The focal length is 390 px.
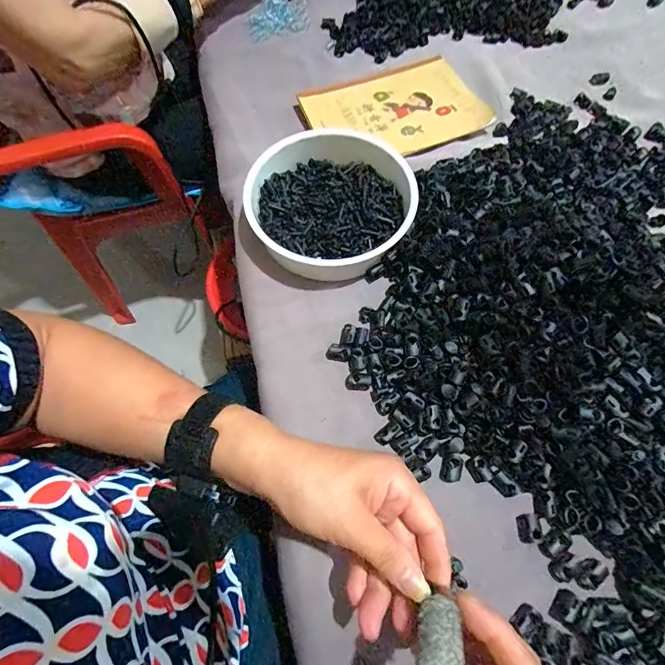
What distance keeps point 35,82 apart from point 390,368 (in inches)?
23.56

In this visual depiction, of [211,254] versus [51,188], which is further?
[211,254]

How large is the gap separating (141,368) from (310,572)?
0.644ft

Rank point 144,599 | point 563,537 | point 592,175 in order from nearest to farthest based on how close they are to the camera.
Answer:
point 144,599
point 563,537
point 592,175

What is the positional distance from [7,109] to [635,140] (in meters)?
0.830

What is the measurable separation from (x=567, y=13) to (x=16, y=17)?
2.326 feet

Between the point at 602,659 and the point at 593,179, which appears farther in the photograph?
the point at 593,179

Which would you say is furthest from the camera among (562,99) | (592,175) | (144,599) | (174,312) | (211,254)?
(174,312)

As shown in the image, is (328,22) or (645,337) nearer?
(645,337)

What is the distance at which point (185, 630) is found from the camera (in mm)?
259

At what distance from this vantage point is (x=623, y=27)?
21.72 inches

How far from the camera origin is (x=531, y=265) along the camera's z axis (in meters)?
0.324

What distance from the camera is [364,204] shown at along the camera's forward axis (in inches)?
15.27

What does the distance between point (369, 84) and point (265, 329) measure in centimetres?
36.5

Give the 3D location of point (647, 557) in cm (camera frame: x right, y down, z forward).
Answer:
(22.3, 15.9, 27.4)

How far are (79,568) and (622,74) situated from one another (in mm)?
753

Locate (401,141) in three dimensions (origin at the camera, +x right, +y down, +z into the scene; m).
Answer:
(0.082, -0.228, 0.463)

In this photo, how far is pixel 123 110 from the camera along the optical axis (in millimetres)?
564

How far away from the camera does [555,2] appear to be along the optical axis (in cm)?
57.0

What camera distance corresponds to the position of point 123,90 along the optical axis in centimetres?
54.8

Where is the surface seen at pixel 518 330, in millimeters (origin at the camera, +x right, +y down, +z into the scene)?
(148, -2, 309)

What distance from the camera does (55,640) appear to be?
0.174 metres

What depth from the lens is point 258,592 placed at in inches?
14.26
